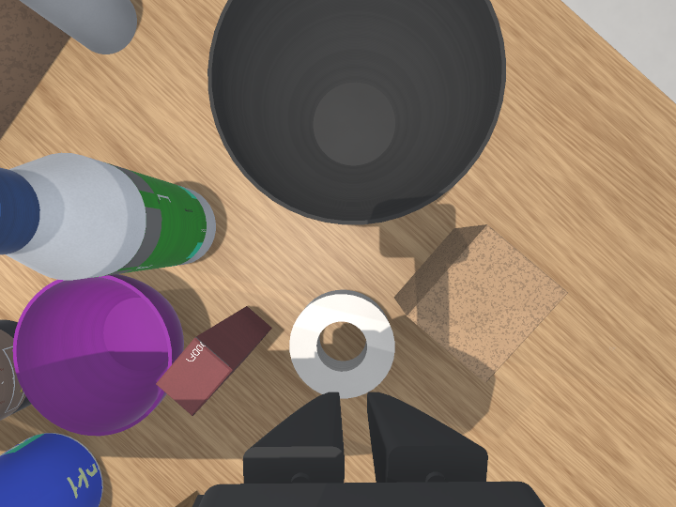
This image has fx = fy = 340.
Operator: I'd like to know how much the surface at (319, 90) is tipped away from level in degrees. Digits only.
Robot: 41
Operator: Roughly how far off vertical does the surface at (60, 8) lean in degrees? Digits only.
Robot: 1
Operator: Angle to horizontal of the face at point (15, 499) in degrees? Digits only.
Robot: 90
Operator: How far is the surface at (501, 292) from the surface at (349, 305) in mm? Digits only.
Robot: 87
